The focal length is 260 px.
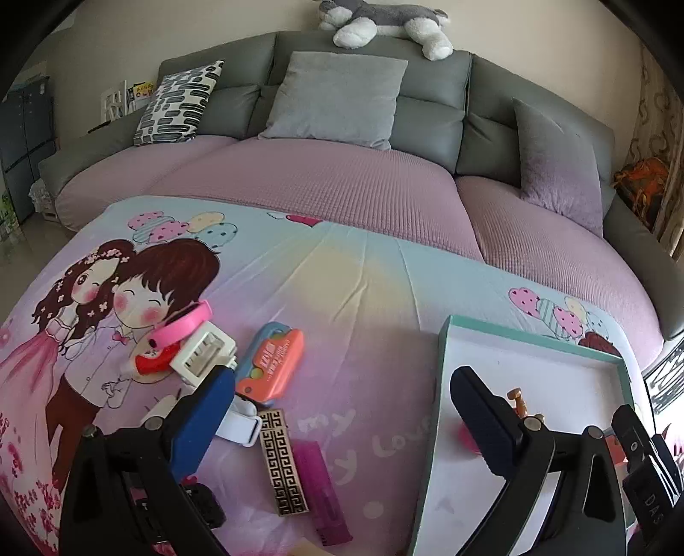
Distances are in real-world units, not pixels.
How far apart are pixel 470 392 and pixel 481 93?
1.057m

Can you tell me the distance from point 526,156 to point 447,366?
77.2 cm

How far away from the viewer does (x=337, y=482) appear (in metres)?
0.149

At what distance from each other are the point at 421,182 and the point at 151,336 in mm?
576

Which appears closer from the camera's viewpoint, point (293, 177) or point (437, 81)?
point (293, 177)

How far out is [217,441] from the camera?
158 mm

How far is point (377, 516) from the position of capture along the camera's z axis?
0.132 metres

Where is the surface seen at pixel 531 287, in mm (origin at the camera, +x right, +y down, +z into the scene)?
(282, -11, 316)

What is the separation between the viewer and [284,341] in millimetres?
204

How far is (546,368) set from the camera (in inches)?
8.36

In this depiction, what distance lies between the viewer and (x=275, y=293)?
0.851 ft

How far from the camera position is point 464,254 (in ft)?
1.291

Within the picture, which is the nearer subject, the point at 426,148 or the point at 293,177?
the point at 293,177

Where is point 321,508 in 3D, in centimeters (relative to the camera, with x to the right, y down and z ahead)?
(-1.3, 14.0, 13.0)

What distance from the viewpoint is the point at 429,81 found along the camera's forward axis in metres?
0.657

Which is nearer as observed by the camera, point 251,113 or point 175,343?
point 175,343
